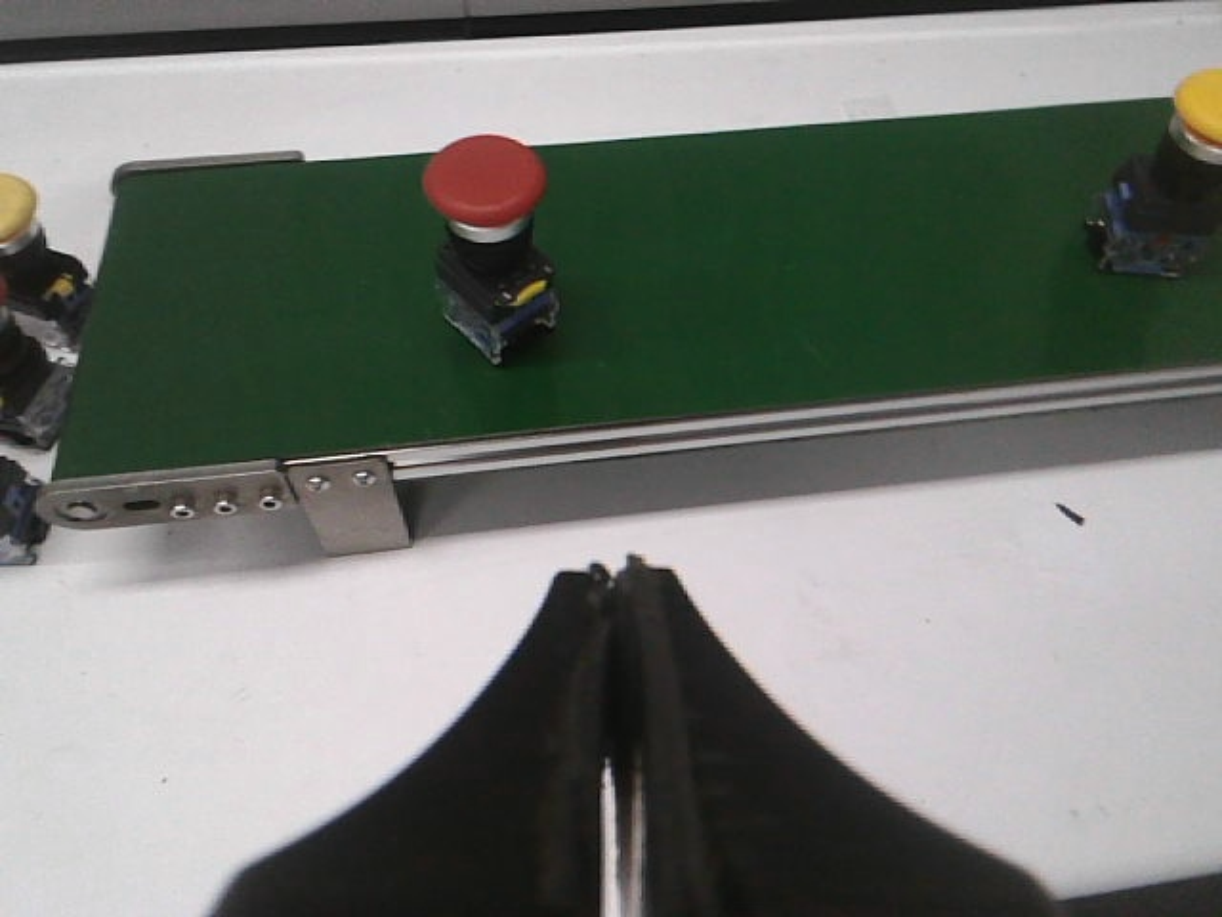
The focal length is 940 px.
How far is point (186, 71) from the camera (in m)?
0.538
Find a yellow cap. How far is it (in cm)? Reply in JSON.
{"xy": [20, 199], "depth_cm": 38.0}
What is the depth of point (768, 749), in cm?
7.1
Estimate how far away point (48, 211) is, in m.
0.475
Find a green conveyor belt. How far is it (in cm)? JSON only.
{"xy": [884, 258], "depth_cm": 38.4}
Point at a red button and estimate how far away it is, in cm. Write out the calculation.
Location: (485, 180)
Edges: (422, 181), (545, 181)
Apparent size = 545 − 422 = 123 px
Real size ≈ 3.9 cm
Depth = focal length × real size ÷ apparent size = 940 × 3.9 ÷ 123 = 29.8 cm
